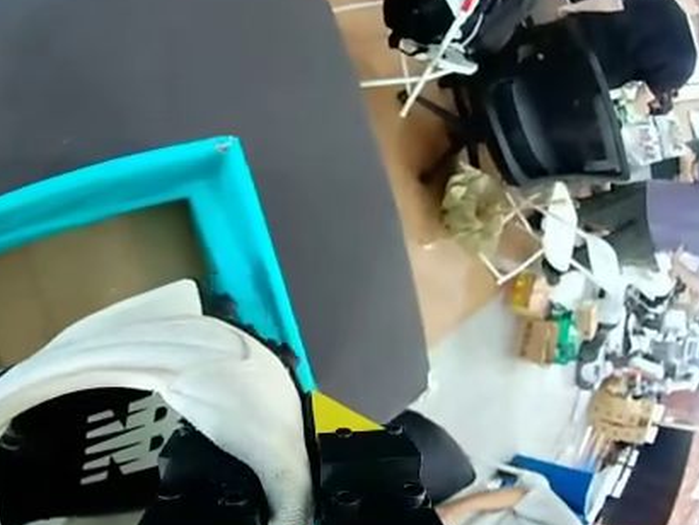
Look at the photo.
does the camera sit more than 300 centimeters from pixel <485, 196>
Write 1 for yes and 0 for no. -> 0
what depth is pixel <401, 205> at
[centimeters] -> Approximately 146.5 centimeters
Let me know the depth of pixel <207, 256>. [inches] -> Approximately 11.5 inches
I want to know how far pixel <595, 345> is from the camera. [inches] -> Approximately 115.9 inches
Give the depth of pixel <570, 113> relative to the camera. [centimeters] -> Approximately 103.6 centimeters
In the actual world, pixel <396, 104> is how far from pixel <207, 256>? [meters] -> Approximately 1.383 meters
